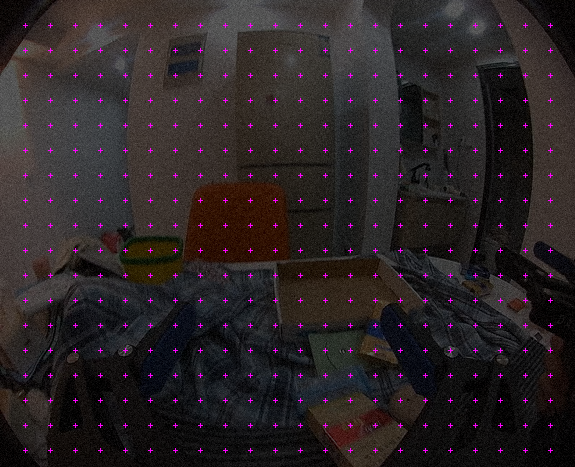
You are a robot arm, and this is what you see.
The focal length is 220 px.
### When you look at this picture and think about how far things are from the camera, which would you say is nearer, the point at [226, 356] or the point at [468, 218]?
the point at [226, 356]

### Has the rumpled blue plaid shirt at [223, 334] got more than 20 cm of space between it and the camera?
yes

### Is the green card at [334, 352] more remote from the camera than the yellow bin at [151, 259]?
no

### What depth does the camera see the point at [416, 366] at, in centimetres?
roughly 6.4 cm

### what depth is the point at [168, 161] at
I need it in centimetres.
roughly 139.5 cm

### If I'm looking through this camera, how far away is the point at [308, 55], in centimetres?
roughly 87.7 cm

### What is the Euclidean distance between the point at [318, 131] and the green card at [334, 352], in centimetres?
roughly 106.4 cm

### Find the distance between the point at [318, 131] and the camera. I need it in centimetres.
roughly 104.2 cm

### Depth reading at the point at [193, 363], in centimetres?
roughly 22.0 cm

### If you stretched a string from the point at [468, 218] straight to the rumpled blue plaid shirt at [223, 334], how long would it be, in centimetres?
roughly 219.5 cm

